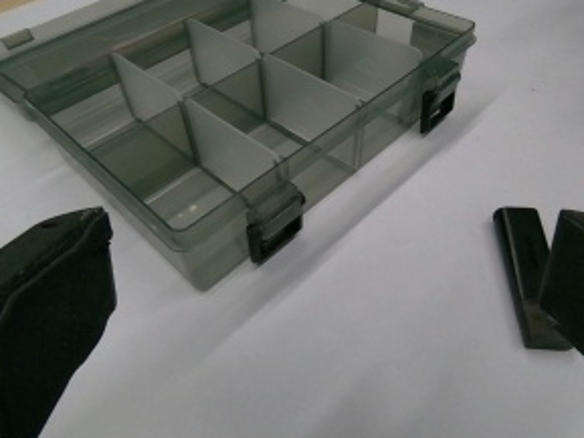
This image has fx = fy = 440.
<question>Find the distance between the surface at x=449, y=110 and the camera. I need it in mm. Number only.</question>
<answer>240</answer>
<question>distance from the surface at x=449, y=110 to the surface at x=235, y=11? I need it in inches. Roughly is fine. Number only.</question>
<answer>6</answer>
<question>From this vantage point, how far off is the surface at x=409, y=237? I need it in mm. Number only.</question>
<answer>193</answer>
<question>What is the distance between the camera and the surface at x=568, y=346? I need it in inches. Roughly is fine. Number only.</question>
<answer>6</answer>
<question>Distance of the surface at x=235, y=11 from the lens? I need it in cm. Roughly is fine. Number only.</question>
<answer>27</answer>
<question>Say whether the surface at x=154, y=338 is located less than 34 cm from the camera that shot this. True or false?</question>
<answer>True</answer>
